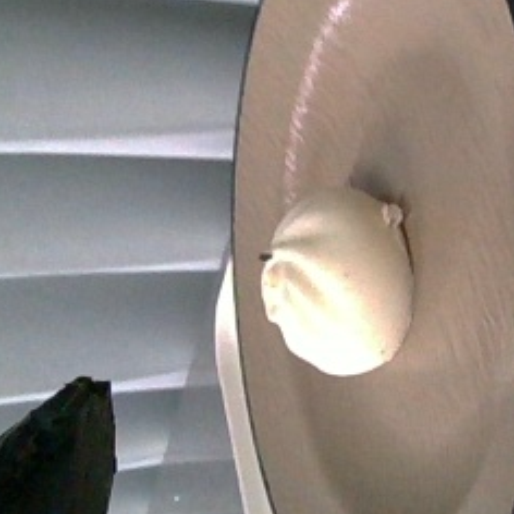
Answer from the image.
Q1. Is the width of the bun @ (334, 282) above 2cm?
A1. Yep

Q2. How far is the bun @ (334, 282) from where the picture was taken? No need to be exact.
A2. The bun @ (334, 282) sits about 9in away.

